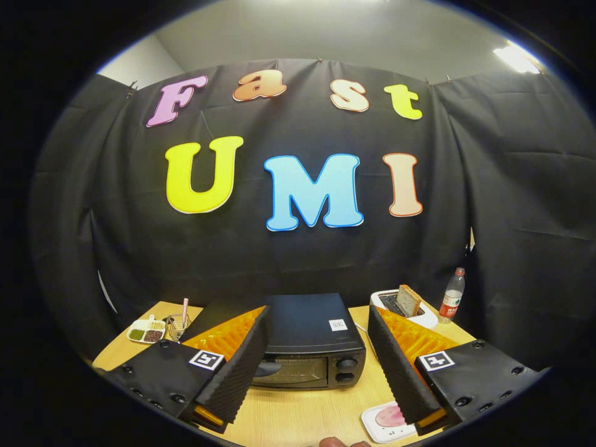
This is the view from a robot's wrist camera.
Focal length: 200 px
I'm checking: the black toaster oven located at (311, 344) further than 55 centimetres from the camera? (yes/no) no
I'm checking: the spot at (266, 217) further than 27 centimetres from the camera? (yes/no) yes
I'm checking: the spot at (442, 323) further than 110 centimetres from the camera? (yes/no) no
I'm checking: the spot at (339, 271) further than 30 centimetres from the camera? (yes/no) yes
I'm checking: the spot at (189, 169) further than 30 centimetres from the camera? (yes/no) yes
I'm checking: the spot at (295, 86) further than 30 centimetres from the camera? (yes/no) yes
